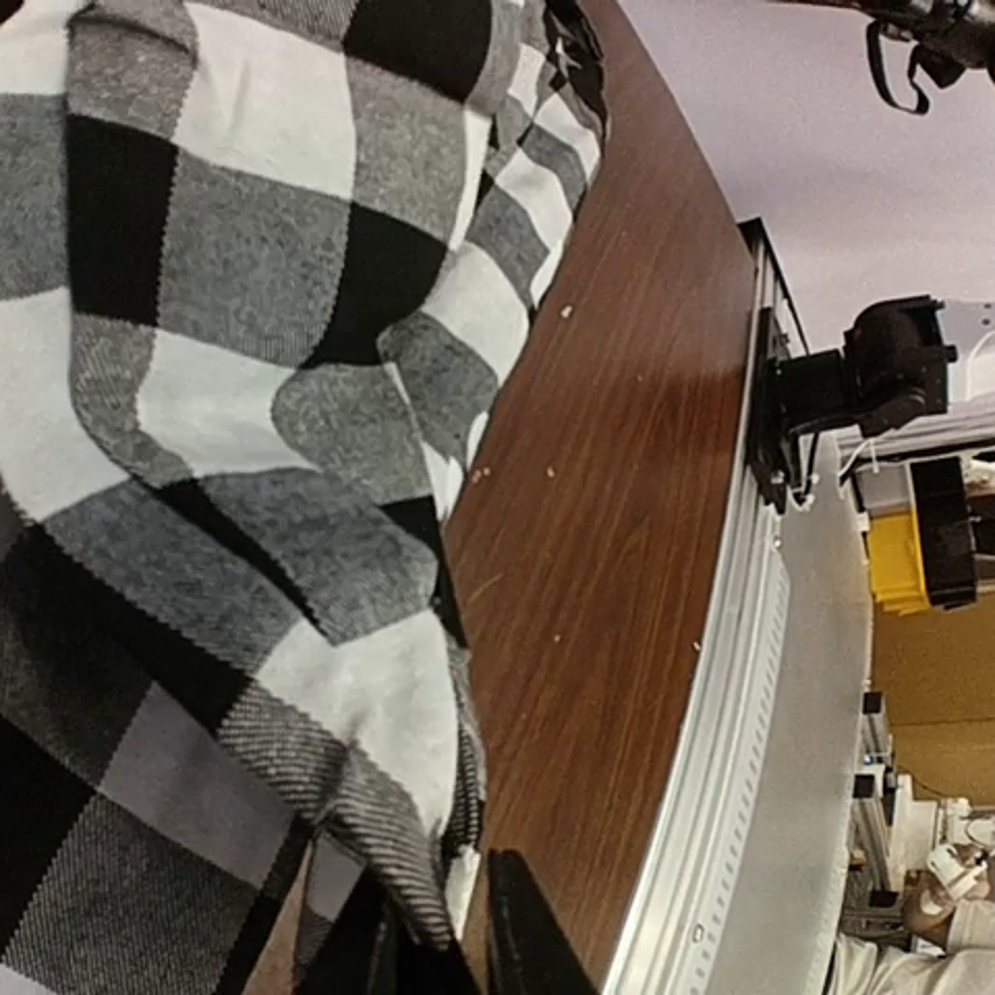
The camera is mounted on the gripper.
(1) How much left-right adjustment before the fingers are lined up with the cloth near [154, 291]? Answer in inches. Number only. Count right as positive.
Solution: -2.1
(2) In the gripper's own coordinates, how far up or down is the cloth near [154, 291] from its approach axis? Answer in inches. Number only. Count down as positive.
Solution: -3.0
